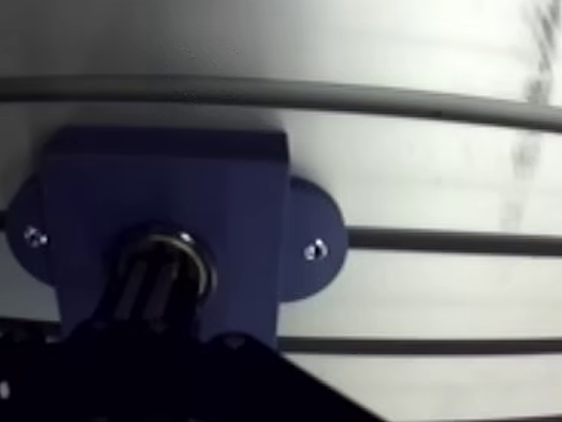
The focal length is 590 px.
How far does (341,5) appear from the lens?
169 mm

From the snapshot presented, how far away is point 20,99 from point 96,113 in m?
0.028

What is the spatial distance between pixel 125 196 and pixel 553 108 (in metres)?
0.147

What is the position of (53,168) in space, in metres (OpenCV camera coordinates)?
(-0.068, -0.013, 0.166)

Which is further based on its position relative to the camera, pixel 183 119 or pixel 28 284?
pixel 28 284

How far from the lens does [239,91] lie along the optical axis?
0.186 metres

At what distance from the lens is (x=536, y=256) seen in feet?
0.698

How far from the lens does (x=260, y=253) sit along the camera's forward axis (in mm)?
181

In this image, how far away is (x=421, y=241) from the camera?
0.697ft

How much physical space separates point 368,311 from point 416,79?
0.297ft

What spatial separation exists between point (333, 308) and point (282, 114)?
0.078 metres

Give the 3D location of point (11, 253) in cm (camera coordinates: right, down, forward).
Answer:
(-9.6, 1.5, 19.6)

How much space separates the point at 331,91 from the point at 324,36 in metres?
0.020

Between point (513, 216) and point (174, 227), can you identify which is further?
point (513, 216)

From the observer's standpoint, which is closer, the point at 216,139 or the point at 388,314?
the point at 216,139

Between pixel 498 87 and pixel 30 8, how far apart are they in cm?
15.1

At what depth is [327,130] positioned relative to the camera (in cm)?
18.8

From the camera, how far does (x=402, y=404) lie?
247mm

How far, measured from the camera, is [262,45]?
174 mm

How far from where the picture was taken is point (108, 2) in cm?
16.6

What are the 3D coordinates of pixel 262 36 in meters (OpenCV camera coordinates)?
(-0.005, -0.053, 0.173)
